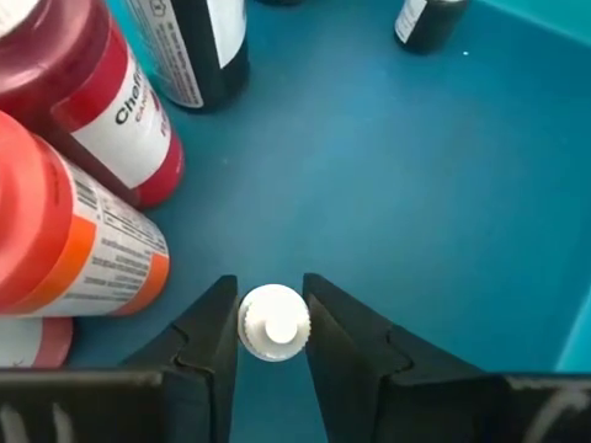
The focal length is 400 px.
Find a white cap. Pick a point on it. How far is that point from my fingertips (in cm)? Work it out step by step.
Where the fingertips would meet: at (274, 295), depth ≈ 11.0 cm
White cap: at (275, 327), depth ≈ 8.8 cm
Ahead = object depth - fingertip depth = 8.8 - 11.0 = -2.2 cm
Right of the fingertips ≈ -0.2 cm
Down from the fingertips ≈ 0.4 cm
Straight-line distance = √(ahead² + right² + down²) = √((-2.2)² + (-0.2)² + 0.4²) = 2.2 cm
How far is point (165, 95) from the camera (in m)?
0.138
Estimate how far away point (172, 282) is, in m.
0.127
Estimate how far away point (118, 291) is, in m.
0.090
